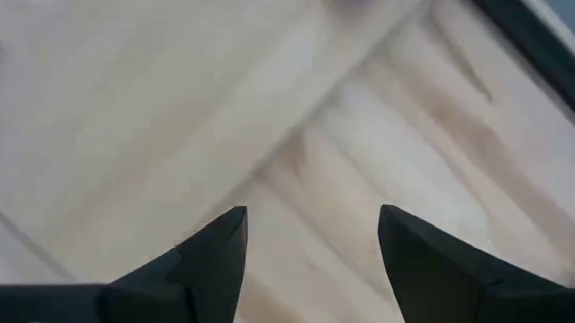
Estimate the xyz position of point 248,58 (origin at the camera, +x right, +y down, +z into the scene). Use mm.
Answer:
(-30, -79, 254)

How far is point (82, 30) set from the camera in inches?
9.87

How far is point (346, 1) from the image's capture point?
253mm

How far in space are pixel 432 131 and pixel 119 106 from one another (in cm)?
26.9

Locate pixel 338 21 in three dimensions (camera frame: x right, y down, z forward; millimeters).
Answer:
(39, -107, 254)

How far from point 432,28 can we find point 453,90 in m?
0.06

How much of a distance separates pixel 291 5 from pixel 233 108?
0.09m

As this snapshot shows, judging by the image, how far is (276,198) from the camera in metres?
0.31

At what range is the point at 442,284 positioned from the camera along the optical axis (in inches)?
2.78

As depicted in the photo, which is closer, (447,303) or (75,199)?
(447,303)

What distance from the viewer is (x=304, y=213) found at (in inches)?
12.17

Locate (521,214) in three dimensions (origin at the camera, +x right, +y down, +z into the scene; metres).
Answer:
(0.221, 0.051, 0.311)

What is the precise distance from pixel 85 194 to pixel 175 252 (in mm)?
231

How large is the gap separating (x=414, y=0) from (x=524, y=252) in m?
0.25

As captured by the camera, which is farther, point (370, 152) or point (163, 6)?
point (370, 152)

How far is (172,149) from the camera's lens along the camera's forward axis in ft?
0.85

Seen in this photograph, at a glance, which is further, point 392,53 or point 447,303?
point 392,53

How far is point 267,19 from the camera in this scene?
0.829 feet

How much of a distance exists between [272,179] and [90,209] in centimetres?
15.2

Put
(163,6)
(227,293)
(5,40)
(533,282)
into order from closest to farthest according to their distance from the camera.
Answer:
(533,282) → (227,293) → (163,6) → (5,40)

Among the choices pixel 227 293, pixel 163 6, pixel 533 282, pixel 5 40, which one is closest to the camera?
pixel 533 282

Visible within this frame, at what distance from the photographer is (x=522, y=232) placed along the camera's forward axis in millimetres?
313

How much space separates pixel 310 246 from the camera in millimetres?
311
